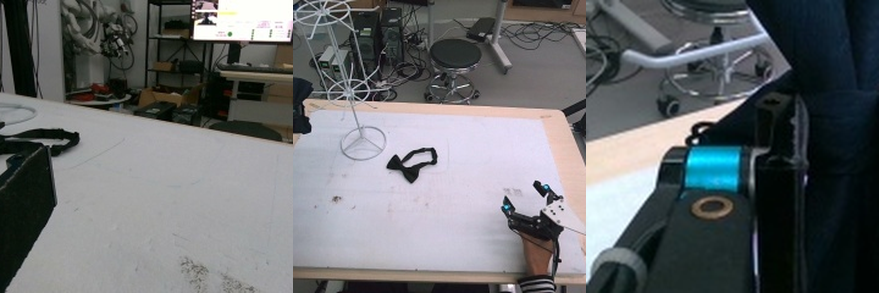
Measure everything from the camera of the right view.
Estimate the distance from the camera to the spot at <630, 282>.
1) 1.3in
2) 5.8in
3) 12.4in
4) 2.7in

4) 2.7in

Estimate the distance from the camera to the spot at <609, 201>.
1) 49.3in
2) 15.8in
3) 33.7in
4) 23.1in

2) 15.8in

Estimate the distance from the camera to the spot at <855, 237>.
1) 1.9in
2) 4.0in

2) 4.0in

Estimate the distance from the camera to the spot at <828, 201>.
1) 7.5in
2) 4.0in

2) 4.0in

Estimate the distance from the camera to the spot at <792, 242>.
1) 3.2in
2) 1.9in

1) 3.2in

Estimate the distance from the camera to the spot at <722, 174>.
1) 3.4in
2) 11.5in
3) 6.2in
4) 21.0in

1) 3.4in

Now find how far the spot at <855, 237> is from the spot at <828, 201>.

0.4in

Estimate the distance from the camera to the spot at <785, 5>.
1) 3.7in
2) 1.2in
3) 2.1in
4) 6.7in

1) 3.7in

